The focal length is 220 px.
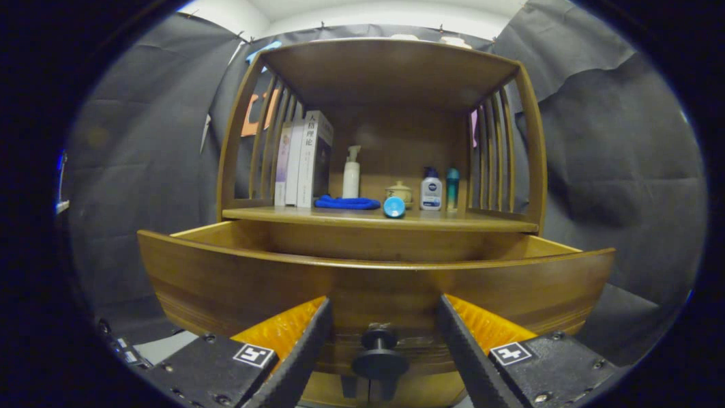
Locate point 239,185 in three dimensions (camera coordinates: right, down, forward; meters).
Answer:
(-0.639, -0.113, 1.000)

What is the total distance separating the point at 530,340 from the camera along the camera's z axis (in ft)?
0.184

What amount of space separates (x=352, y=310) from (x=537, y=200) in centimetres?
33.8

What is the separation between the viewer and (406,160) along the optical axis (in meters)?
0.642

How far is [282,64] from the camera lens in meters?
0.372

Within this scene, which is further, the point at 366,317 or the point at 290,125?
the point at 290,125

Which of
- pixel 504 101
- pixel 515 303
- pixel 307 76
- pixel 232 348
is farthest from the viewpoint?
pixel 307 76

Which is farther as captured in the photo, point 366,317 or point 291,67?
point 291,67

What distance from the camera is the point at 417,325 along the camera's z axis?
140 millimetres

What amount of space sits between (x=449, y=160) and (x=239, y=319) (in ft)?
2.212

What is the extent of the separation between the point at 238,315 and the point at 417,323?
15.8 cm

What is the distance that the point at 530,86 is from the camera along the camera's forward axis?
0.862 feet

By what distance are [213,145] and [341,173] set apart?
3.037 ft

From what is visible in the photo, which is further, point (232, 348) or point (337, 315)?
point (337, 315)

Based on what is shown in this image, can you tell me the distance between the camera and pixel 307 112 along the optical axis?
0.502m

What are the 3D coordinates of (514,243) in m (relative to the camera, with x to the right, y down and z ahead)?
(0.260, 0.075, 0.306)

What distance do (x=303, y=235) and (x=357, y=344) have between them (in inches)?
11.17

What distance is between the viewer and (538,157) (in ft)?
0.892

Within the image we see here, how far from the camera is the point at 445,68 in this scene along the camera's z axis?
0.372 m

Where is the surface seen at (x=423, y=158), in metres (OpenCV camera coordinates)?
(0.181, -0.160, 0.638)

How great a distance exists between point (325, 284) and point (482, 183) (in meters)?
0.509

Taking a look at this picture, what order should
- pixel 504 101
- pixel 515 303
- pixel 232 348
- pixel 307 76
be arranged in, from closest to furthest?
pixel 232 348, pixel 515 303, pixel 504 101, pixel 307 76

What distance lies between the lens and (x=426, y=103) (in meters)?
0.584
